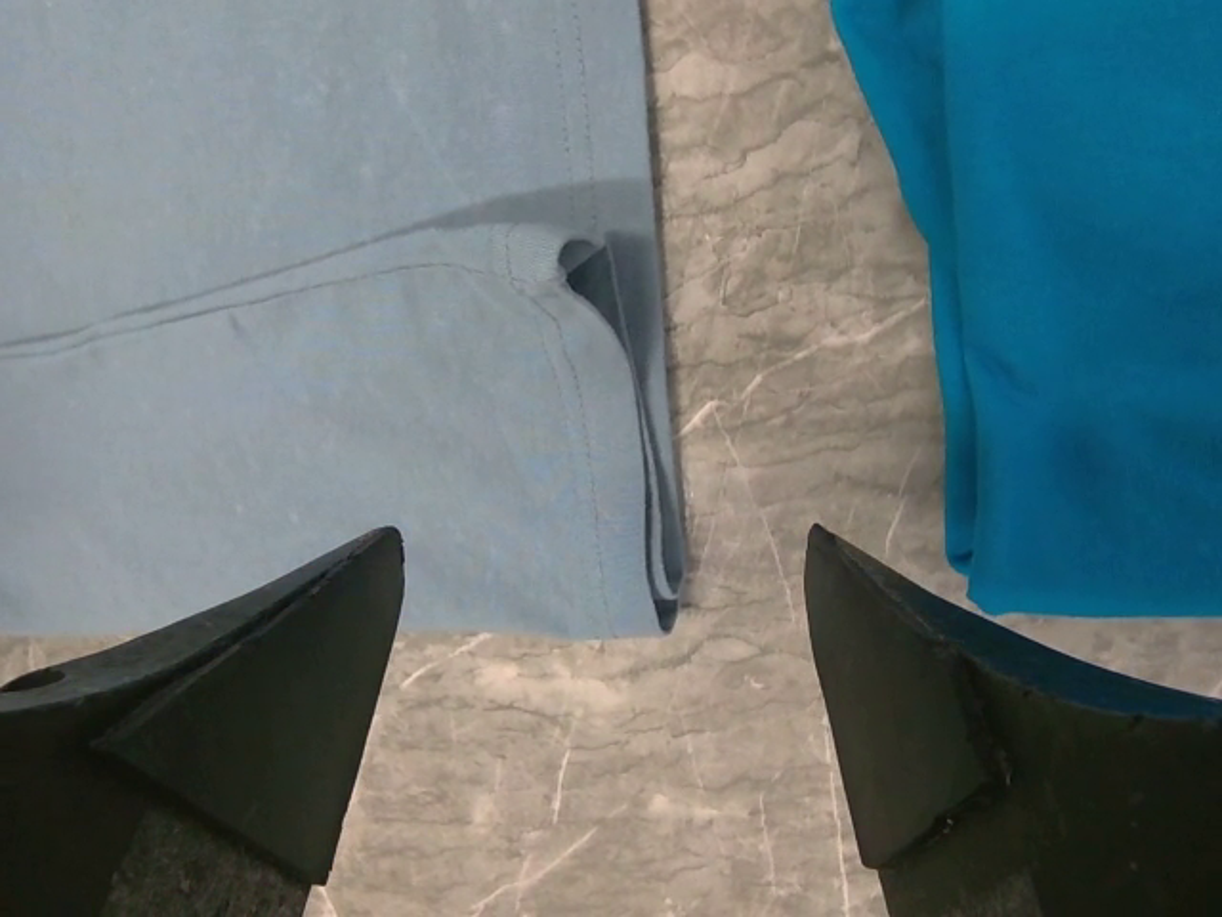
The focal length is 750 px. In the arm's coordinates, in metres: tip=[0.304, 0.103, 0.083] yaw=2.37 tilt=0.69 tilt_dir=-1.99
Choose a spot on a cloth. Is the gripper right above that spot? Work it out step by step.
Cloth: at (1051, 128)
Spot straight below the gripper: (679, 462)
Error right in the image ≈ 0.083 m
Error up in the image ≈ 0.082 m
Image right, in the arm's axes = (cos(yaw), sin(yaw)) = (cos(2.37), sin(2.37)) = (-0.717, 0.697)
Image up, in the arm's axes = (-sin(yaw), cos(yaw)) = (-0.697, -0.717)
Move = error right × image right + error up × image up = 0.083 × (-0.717, 0.697) + 0.082 × (-0.697, -0.717) = (-0.117, -0.001) m
Goal = tip + move = (0.304, 0.103) + (-0.117, -0.001) = (0.187, 0.102) m
Distance to move = √((-0.117)² + (-0.001)²) = 0.117 m
Lined up (within 0.02 m)? 0.117 ≥ 0.02, so no
